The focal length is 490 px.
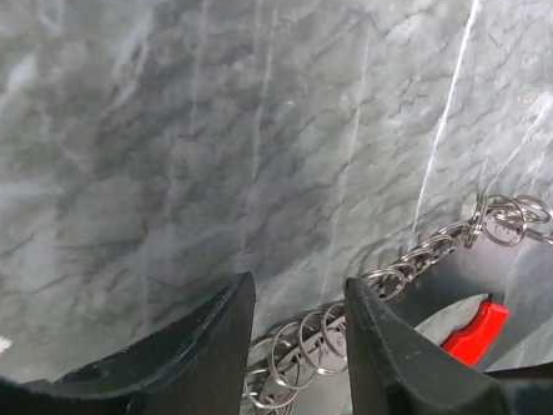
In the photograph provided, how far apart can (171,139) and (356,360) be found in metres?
0.07

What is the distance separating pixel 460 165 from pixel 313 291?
3.01 inches

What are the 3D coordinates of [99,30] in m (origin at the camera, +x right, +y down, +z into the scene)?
(-0.038, -0.038, 0.109)

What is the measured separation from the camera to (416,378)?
0.234 feet

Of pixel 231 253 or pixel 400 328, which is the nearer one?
pixel 400 328

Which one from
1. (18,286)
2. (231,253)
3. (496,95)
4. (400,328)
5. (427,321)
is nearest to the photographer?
(400,328)

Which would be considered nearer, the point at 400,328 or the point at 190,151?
the point at 400,328

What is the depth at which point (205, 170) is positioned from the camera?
0.13 meters

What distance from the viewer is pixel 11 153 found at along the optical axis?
0.359ft

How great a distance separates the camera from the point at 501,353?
0.879 feet

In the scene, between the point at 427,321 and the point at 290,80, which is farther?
the point at 427,321

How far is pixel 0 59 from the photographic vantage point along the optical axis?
0.10m

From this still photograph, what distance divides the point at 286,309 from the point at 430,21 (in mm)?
105

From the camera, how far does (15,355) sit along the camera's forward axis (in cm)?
12.6

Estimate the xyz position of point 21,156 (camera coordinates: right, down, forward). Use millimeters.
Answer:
(-55, -11, 111)

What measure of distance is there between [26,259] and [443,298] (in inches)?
6.57

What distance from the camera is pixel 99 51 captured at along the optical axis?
111mm

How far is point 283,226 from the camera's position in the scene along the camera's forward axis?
15.4 cm

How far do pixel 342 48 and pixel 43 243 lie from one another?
9.4 centimetres

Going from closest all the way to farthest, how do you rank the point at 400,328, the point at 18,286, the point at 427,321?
the point at 400,328 → the point at 18,286 → the point at 427,321

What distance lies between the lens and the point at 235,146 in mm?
135

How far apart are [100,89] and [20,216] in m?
0.03

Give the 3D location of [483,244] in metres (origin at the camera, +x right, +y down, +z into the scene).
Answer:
(0.095, 0.017, 0.216)
